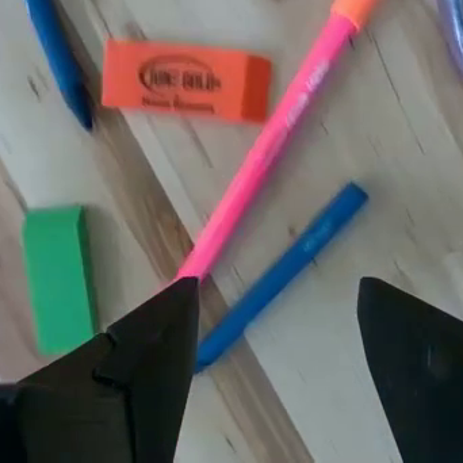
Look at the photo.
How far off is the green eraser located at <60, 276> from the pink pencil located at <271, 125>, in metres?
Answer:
about 0.08m
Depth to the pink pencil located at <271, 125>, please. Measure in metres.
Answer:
about 0.13m
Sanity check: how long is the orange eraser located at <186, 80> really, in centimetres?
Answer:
about 5cm
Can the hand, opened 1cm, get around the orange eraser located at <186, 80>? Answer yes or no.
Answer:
no
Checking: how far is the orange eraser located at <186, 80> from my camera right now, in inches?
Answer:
about 5in
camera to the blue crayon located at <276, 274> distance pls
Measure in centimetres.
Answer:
about 14cm
